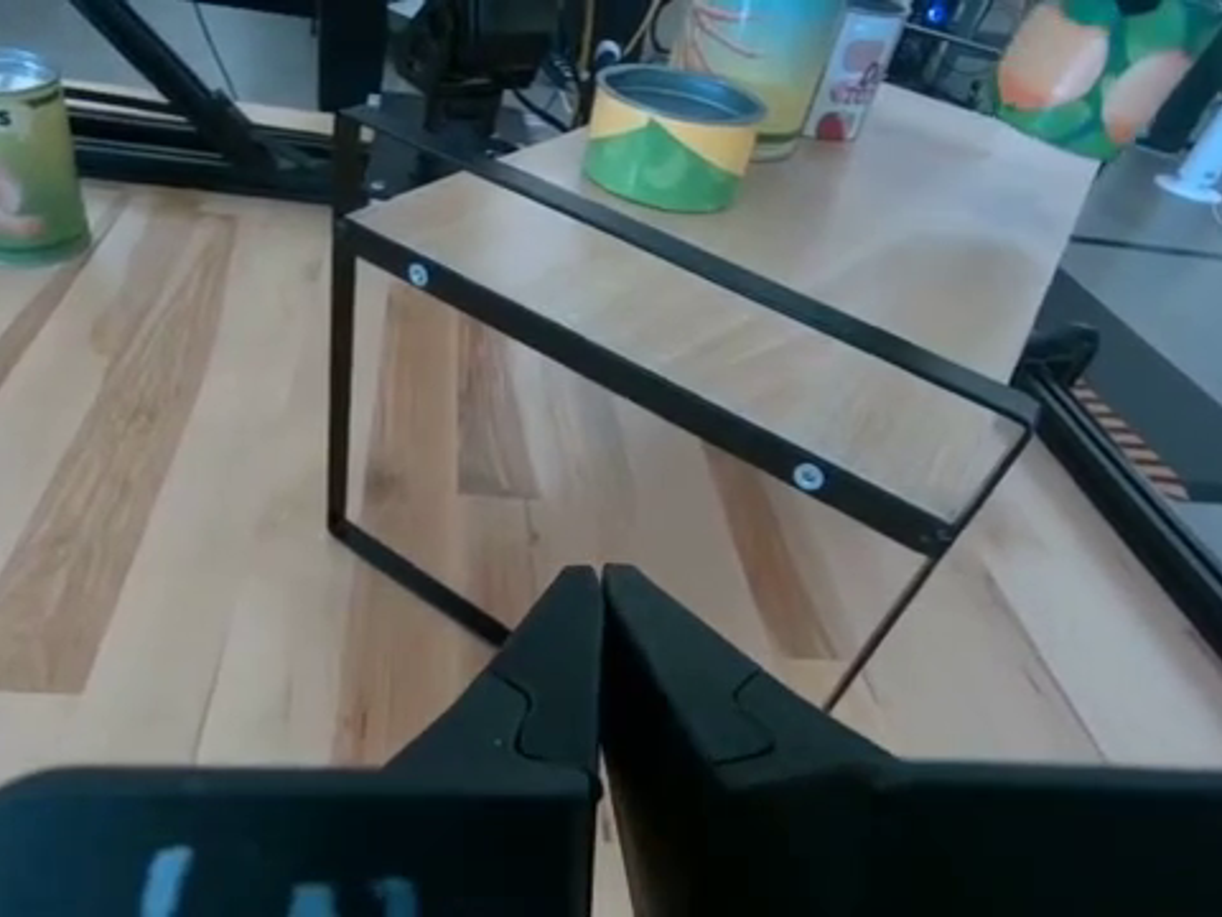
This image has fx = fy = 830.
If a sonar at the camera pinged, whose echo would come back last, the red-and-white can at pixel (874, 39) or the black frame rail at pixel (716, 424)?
the red-and-white can

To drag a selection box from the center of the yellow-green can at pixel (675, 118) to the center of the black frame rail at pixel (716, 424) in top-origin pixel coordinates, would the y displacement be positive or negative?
positive

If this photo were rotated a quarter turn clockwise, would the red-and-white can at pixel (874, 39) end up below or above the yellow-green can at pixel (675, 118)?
below

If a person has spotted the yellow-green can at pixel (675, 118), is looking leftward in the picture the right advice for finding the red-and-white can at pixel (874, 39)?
no

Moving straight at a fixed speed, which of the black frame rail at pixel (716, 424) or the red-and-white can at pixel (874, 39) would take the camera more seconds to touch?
the red-and-white can

